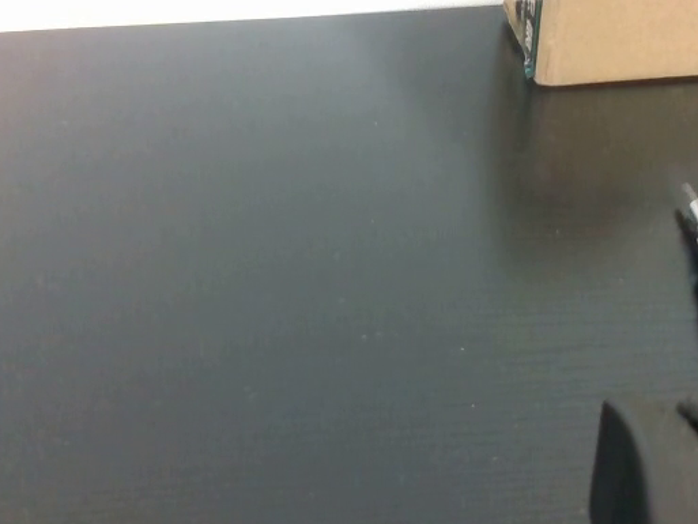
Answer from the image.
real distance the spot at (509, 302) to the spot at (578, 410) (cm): 6
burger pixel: no burger in view
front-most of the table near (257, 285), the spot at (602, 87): table near (257, 285)
